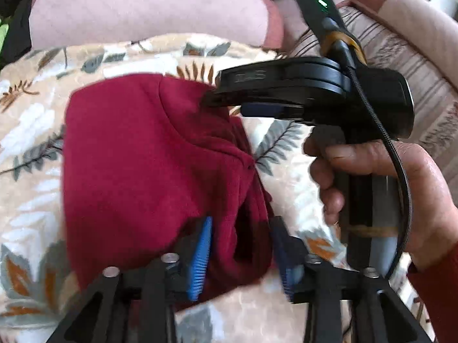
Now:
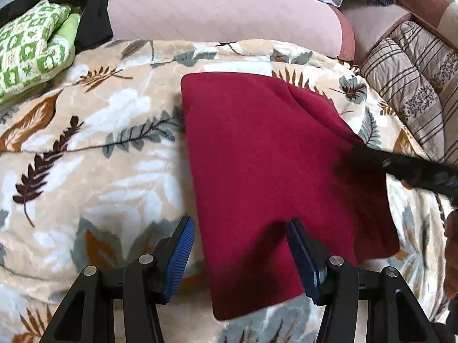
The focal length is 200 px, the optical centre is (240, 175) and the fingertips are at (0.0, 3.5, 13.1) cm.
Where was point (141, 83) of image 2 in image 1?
[46, 97]
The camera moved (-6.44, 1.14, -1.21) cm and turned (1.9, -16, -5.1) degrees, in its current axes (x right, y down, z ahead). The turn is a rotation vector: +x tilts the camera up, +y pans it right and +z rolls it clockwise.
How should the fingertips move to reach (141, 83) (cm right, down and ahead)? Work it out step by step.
Match in image 1: (46, 97)
Lens distortion: too large to triangulate
Estimated depth ~ 26.0 cm
Right of the camera ~ -15.3 cm
Down from the camera ~ -14.3 cm
From the fingertips = (right, down, depth) - fingertips = (-15.3, -14.3, 26.0) - (0.0, 3.5, 13.1) = (-15.3, -17.8, 12.9) cm
Would closing now pinch that exact spot? no
